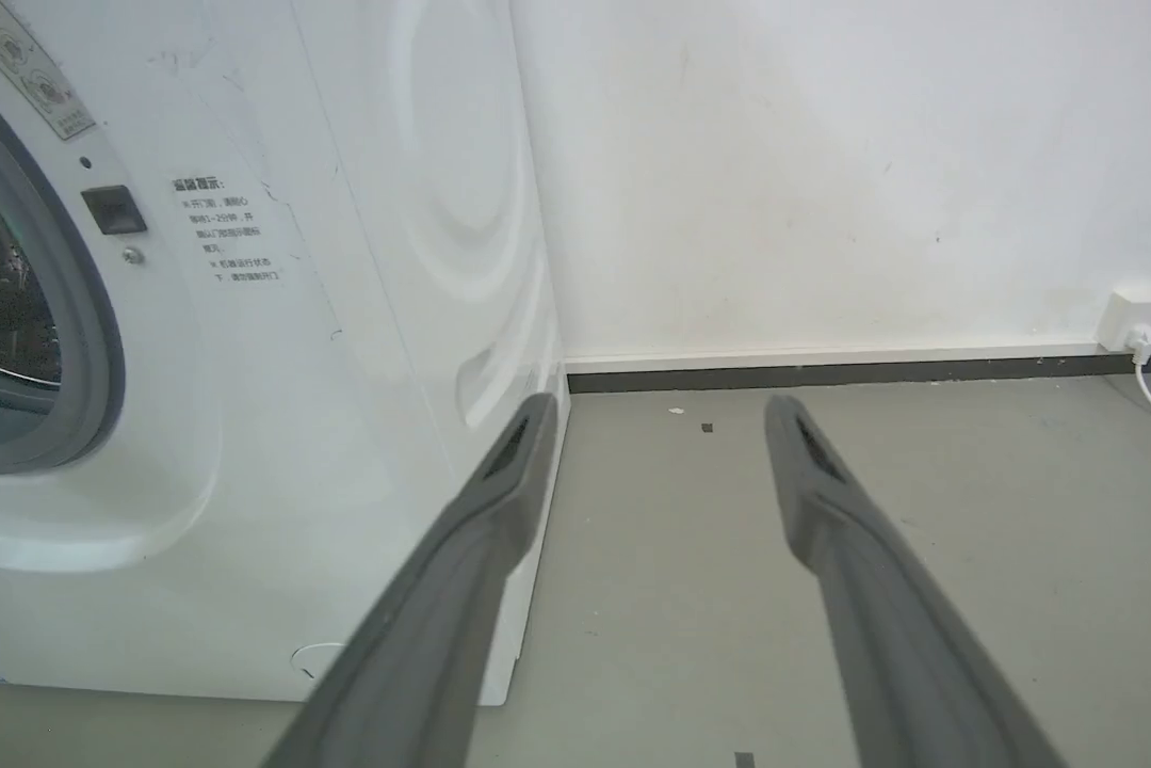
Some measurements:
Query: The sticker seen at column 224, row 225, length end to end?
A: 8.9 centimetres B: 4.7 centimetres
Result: B
